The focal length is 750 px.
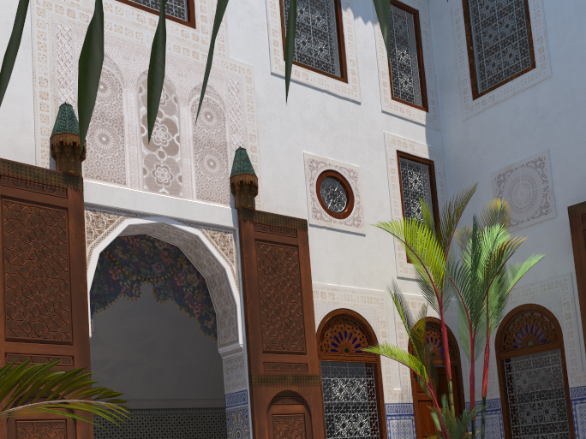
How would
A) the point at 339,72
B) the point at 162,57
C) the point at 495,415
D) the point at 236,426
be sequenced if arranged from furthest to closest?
1. the point at 339,72
2. the point at 495,415
3. the point at 236,426
4. the point at 162,57

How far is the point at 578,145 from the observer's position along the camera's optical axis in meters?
5.80

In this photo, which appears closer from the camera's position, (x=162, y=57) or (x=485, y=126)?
(x=162, y=57)

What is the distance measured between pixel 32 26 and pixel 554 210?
384 centimetres

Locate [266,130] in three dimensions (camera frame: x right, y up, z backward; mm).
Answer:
(-188, 620, -5627)

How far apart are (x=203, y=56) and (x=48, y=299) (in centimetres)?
213

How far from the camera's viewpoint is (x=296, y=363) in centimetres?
508

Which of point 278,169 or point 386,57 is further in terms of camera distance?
point 386,57

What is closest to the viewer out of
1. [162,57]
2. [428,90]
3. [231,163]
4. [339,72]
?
[162,57]

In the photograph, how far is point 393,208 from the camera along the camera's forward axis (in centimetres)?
624

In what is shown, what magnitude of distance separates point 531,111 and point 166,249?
315cm

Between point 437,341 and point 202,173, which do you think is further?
point 437,341

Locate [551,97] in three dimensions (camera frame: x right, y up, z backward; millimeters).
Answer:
(2026, 940, -6080)

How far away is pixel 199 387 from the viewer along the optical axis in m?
7.25

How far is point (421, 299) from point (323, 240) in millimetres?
1071

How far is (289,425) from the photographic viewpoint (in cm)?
489

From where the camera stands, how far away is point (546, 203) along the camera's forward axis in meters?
5.93

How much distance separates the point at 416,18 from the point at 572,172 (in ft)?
7.23

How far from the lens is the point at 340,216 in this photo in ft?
19.2

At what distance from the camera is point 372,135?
6.33 metres

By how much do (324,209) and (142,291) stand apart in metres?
2.33

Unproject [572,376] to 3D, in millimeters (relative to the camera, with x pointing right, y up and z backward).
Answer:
(2109, -1157, -5454)

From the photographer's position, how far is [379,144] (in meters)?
6.37
